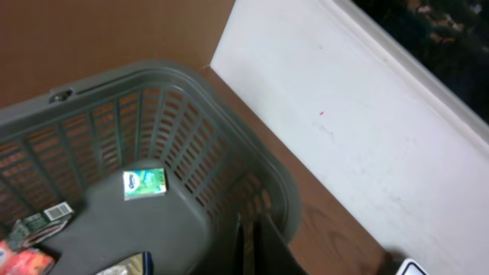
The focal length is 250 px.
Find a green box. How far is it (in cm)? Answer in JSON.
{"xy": [144, 184], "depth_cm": 48.4}
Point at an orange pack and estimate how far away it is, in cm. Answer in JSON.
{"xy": [22, 260], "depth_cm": 35.3}
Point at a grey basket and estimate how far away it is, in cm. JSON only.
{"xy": [243, 136], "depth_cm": 34.8}
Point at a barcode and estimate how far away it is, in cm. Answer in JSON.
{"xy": [57, 211], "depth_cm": 38.4}
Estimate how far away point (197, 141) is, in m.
0.419
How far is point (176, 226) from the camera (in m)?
0.485
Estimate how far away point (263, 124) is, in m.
0.752
